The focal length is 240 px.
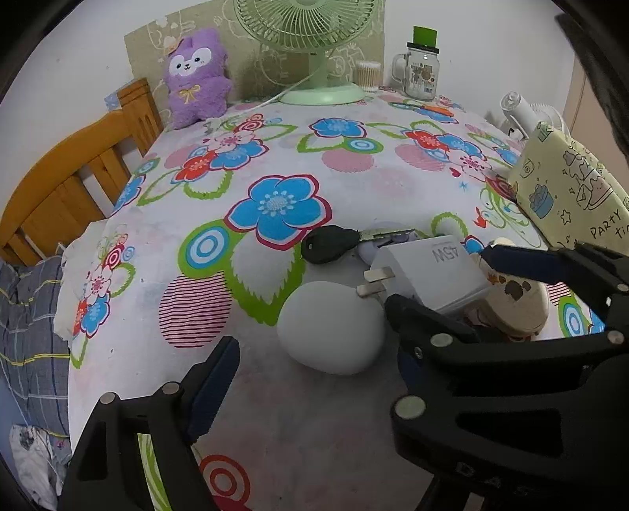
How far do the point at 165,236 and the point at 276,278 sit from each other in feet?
0.390

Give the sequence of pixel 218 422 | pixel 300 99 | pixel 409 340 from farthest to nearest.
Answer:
pixel 300 99 > pixel 218 422 > pixel 409 340

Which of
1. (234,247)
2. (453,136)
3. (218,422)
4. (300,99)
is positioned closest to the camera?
(218,422)

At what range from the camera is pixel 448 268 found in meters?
0.112

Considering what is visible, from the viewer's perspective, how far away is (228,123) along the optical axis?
35.4 cm

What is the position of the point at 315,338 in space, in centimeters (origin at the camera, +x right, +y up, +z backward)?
(0.0, -3.7, -10.3)

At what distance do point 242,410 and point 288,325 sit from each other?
0.172 ft

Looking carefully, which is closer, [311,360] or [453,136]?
[311,360]

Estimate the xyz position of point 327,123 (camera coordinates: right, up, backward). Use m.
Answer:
(0.018, 0.190, -0.310)

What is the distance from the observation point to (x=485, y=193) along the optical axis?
0.203 meters

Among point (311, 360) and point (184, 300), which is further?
point (184, 300)

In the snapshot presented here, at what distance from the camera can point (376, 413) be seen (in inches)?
3.86

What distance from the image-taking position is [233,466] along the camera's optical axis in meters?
0.082

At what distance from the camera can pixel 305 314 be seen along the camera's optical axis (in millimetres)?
112

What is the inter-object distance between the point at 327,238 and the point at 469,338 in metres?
0.113

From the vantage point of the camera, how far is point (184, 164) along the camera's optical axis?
0.270m

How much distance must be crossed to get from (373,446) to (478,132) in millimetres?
475

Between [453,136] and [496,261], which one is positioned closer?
[496,261]

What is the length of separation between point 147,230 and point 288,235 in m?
0.144

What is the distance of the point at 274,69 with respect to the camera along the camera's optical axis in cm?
43.1

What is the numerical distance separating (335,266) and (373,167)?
0.128 metres

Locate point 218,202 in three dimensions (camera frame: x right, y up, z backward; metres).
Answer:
(-0.088, 0.050, -0.207)

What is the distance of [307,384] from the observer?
110 millimetres
